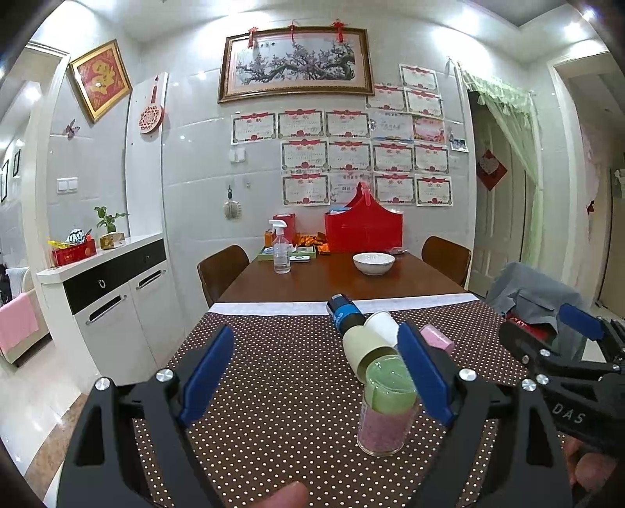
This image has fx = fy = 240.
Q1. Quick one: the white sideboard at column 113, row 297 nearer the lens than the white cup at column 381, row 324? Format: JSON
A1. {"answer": false}

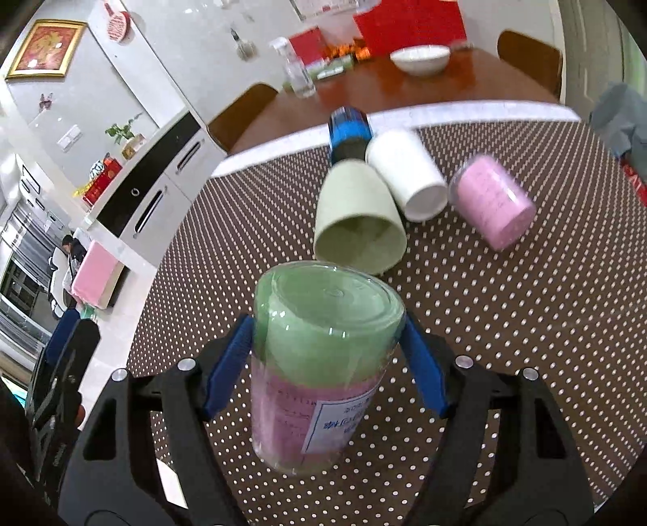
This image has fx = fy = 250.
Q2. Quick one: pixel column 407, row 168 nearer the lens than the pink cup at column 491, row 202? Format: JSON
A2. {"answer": false}

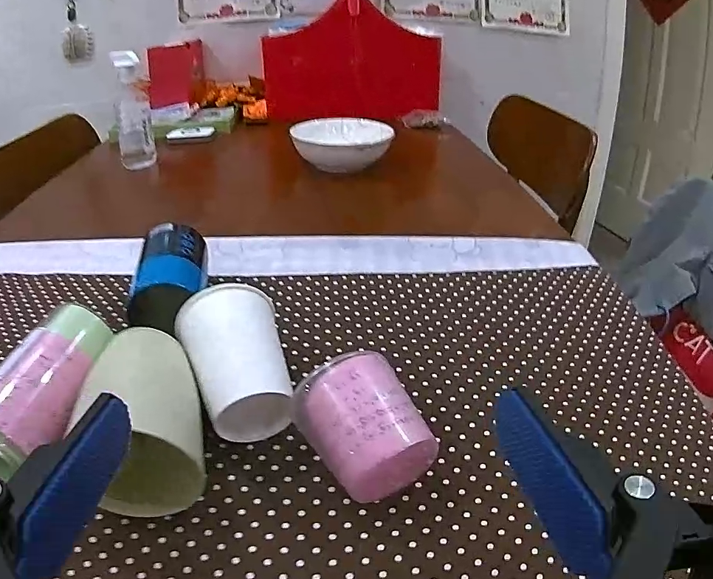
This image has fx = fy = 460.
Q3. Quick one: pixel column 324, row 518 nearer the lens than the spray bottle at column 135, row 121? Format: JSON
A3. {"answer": true}

